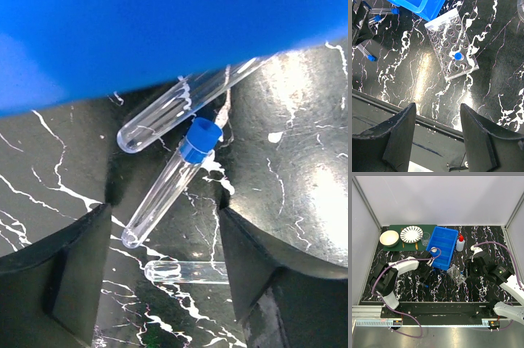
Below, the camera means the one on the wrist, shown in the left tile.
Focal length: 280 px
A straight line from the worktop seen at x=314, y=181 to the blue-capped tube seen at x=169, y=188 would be 2.8 inches long.
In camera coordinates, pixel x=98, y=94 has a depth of 4.5 inches.
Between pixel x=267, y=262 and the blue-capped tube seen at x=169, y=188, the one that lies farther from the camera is the blue-capped tube seen at x=169, y=188.
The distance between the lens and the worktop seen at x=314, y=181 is 5.4 inches.
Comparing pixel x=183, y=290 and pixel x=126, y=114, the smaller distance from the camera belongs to pixel x=126, y=114.
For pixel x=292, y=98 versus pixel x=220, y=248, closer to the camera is pixel x=292, y=98.
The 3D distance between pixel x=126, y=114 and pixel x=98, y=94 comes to 0.5 inches.
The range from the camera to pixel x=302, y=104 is 4.5 inches.
